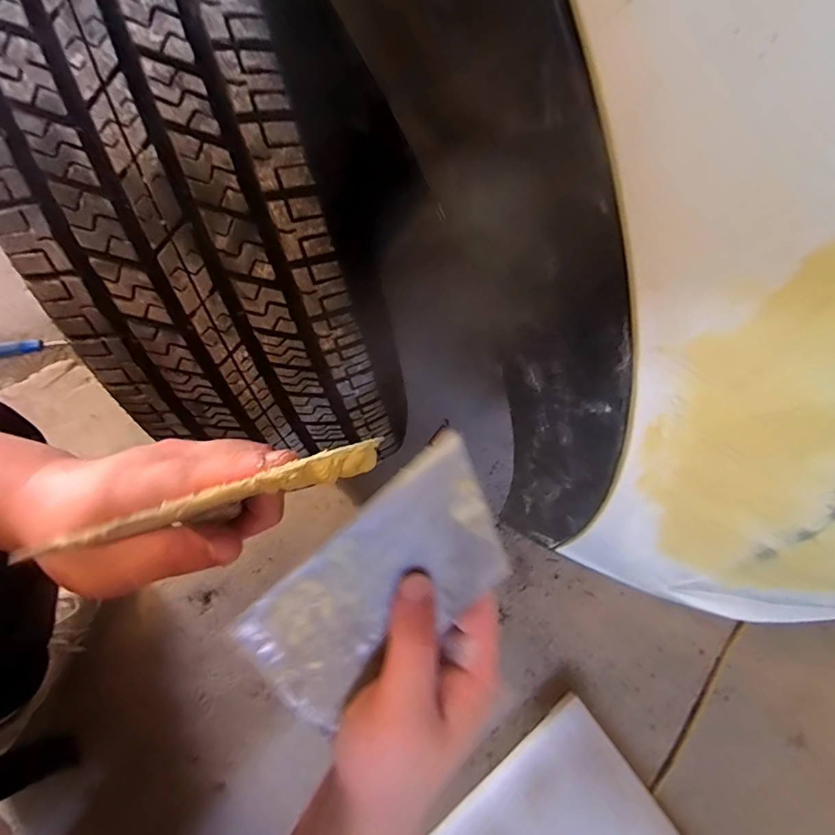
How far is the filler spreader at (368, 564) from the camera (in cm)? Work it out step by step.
Endpoints: (272, 690), (484, 495)
Real size ≈ 14.5 cm
Size in pixels = sqrt((484 - 272)^2 + (690 - 495)^2) = 288 px
Focal length ≈ 450 px
Depth = focal length * real size / size in pixels = 450 * 14.5 / 288 = 22.7 cm
